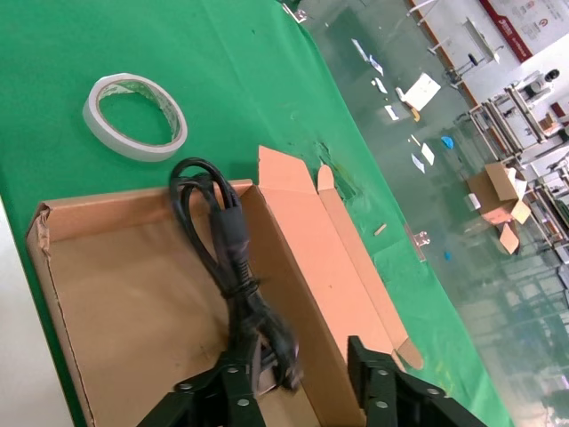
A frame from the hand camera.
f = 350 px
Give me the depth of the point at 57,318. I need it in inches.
8 in

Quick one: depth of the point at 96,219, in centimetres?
23 cm

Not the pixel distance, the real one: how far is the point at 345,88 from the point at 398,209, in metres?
2.70 m

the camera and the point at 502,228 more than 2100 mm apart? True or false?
true

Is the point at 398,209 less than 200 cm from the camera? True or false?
true

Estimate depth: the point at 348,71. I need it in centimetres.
331 cm

